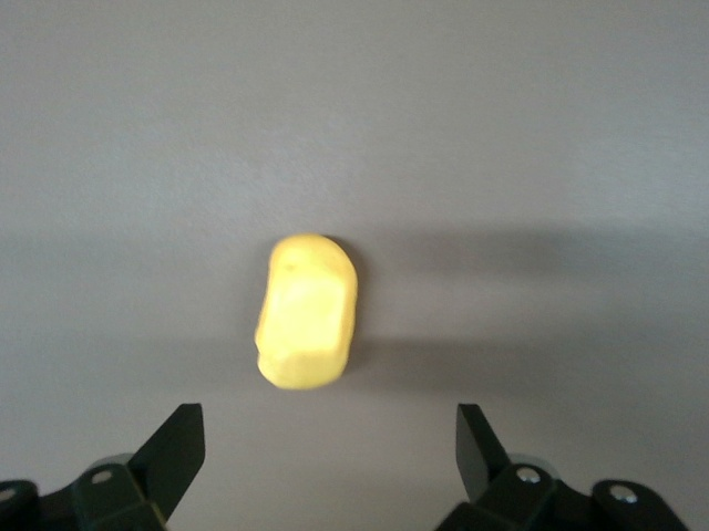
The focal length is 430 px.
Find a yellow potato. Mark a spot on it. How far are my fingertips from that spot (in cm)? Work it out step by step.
Where the fingertips would meet: pixel (330, 432), depth ~ 16.4 cm
Yellow potato: pixel (306, 323), depth ~ 22.4 cm
Forward = object depth - fingertip depth = 22.4 - 16.4 = 6.0 cm
Right of the fingertips ~ -1.7 cm
Down from the fingertips ~ -3.4 cm
Distance = sqrt(forward**2 + right**2 + down**2) = sqrt(6.0**2 + (-1.7)**2 + (-3.4)**2) = 7.1 cm
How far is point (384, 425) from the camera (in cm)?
27.8
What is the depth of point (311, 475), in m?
0.29
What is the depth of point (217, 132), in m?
0.27
